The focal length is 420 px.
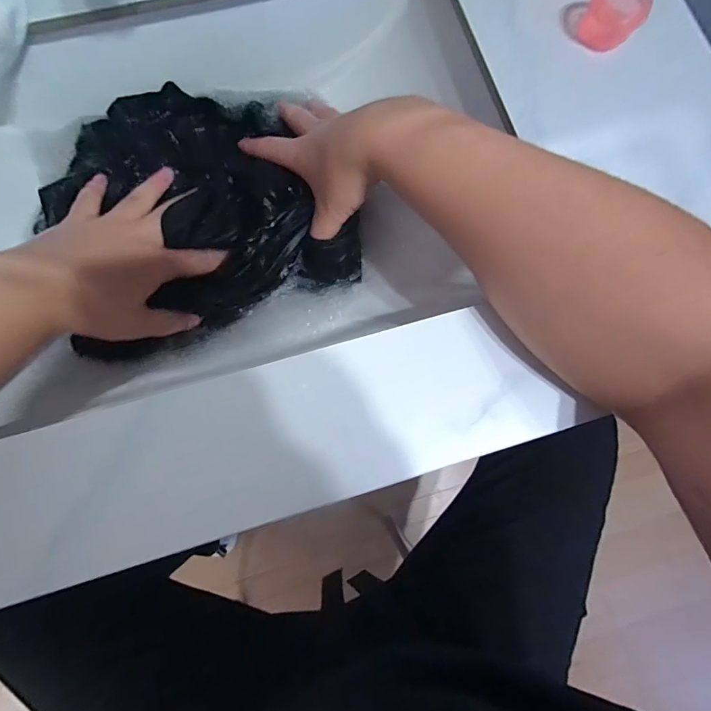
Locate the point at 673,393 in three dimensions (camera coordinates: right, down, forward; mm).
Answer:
(150, 17, 201)

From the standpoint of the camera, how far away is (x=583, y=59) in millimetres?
319

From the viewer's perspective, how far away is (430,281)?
1.179 ft

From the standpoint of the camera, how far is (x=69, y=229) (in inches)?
11.99

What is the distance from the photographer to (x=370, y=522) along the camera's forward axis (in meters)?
1.050

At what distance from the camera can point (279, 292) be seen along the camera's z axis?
372 mm

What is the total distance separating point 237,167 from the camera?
0.378m

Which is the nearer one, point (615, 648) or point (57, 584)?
point (57, 584)

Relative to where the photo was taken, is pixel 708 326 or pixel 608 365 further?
pixel 608 365

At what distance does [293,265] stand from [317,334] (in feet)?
0.237

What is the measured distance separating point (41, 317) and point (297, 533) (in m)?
0.900

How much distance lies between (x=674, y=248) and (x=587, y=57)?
0.723ft

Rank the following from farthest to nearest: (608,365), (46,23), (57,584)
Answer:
(46,23)
(57,584)
(608,365)

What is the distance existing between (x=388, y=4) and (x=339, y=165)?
0.693ft

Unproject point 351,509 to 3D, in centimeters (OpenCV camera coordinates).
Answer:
(-1.2, 38.4, 105.9)

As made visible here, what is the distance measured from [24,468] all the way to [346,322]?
0.785ft

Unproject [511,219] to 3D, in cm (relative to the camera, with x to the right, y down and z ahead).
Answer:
(8.4, -7.4, 22.5)

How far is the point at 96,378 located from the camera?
338 millimetres

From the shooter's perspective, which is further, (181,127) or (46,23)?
(181,127)

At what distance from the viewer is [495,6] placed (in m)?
0.328

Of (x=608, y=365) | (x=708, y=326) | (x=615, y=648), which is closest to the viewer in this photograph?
(x=708, y=326)

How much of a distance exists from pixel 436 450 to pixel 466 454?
0.061ft

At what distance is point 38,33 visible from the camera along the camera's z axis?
12.34 inches
